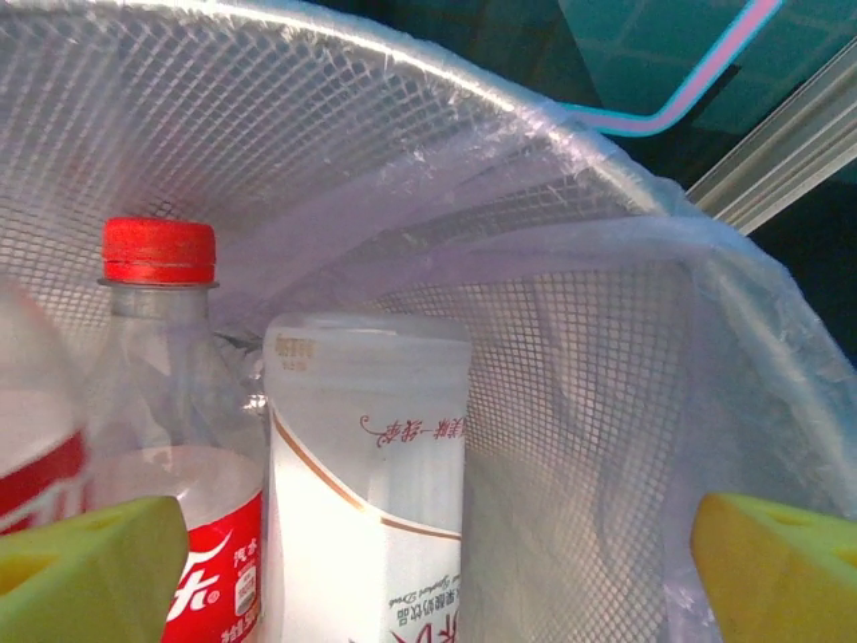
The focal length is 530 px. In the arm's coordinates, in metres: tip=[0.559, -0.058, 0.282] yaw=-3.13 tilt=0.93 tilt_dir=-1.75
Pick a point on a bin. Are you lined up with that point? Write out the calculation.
Bin: pixel (603, 336)
Spot straight below the gripper: (383, 543)
Gap right in the image ≈ 0.052 m
Gap up in the image ≈ 0.050 m
Image right, in the arm's axes = (cos(yaw), sin(yaw)) = (cos(-3.13), sin(-3.13)) = (-1.000, -0.012)
Image up, in the arm's axes = (-sin(yaw), cos(yaw)) = (0.012, -1.000)
Move = gap right × image right + gap up × image up = 0.052 × (-1.000, -0.012) + 0.050 × (0.012, -1.000) = (-0.051, -0.051) m
Goal = tip + move = (0.559, -0.058) + (-0.051, -0.051) = (0.508, -0.109) m
Distance to move = √((-0.051)² + (-0.051)²) = 0.072 m
Lined up (within 0.02 m)? 0.072 ≥ 0.02, so no
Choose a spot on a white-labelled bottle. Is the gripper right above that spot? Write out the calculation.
White-labelled bottle: pixel (368, 484)
Spot straight below the gripper: (383, 543)
Gap right in the image ≈ -0.006 m
Gap up in the image ≈ 0.016 m
Image right, in the arm's axes = (cos(yaw), sin(yaw)) = (cos(-3.13), sin(-3.13)) = (-1.000, -0.012)
Image up, in the arm's axes = (-sin(yaw), cos(yaw)) = (0.012, -1.000)
Move = gap right × image right + gap up × image up = -0.006 × (-1.000, -0.012) + 0.016 × (0.012, -1.000) = (0.006, -0.016) m
Goal = tip + move = (0.559, -0.058) + (0.006, -0.016) = (0.565, -0.074) m
Distance to move = √(0.006² + (-0.016)²) = 0.017 m
Lined up (within 0.02 m)? 0.017 < 0.02, so yes
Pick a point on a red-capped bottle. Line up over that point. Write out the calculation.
Red-capped bottle: pixel (168, 403)
Spot straight below the gripper: (383, 543)
Gap right in the image ≈ -0.066 m
Gap up in the image ≈ 0.038 m
Image right, in the arm's axes = (cos(yaw), sin(yaw)) = (cos(-3.13), sin(-3.13)) = (-1.000, -0.012)
Image up, in the arm's axes = (-sin(yaw), cos(yaw)) = (0.012, -1.000)
Move = gap right × image right + gap up × image up = -0.066 × (-1.000, -0.012) + 0.038 × (0.012, -1.000) = (0.066, -0.037) m
Goal = tip + move = (0.559, -0.058) + (0.066, -0.037) = (0.625, -0.095) m
Distance to move = √(0.066² + (-0.037)²) = 0.076 m
Lined up to begin with (within 0.02 m)? 0.076 ≥ 0.02, so no
